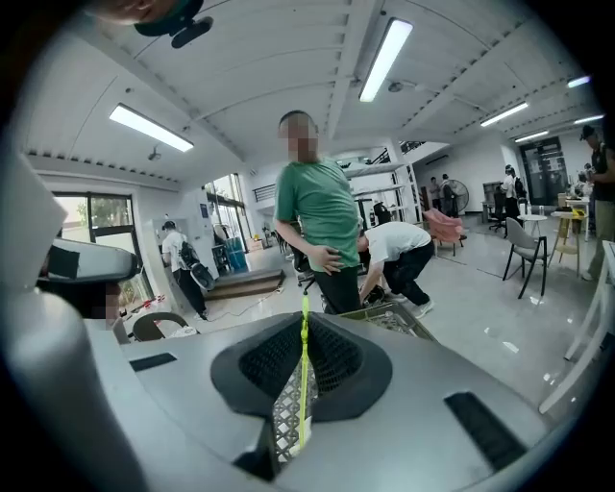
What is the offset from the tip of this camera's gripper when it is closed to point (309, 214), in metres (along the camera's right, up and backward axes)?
(0.019, 0.203, -0.633)

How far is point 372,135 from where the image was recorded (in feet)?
8.55

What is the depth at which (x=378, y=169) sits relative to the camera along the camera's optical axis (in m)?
2.48

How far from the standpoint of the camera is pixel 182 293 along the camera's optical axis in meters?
2.08

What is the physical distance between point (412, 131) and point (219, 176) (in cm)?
465.4

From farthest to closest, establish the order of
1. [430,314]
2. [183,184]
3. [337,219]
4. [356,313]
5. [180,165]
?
[183,184], [180,165], [430,314], [337,219], [356,313]

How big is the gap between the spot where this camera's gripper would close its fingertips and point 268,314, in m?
1.98

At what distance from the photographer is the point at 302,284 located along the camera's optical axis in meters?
2.54

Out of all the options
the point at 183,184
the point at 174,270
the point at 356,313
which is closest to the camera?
the point at 356,313

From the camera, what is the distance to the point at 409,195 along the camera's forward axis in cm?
262.8

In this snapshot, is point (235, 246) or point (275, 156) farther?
point (235, 246)

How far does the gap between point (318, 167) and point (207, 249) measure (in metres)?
3.63

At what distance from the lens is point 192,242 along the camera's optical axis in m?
2.79

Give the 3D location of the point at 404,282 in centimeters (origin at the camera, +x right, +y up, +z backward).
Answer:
(86.9, -34.4, -115.1)

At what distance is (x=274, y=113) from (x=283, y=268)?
317.6 centimetres

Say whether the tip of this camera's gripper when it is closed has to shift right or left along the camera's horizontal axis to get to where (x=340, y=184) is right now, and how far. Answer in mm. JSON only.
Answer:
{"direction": "right", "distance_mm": 187}

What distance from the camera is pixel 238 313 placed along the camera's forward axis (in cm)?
190.4

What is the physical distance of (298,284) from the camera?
2.51 metres

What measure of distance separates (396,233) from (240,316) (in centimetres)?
214.9

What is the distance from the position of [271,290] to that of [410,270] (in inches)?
84.31

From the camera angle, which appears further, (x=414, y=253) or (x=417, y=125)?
(x=417, y=125)

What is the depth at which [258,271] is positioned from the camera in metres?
3.30

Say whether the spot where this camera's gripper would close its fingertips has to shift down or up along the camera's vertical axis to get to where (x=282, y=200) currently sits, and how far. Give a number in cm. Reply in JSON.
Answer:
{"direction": "up", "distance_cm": 27.8}

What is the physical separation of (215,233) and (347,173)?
13.682 ft

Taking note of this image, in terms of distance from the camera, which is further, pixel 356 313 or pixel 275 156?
pixel 275 156

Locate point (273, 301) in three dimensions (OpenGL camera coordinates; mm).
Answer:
(-529, -890, -2141)

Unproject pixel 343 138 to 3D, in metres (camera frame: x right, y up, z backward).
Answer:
(0.766, 2.237, -2.659)
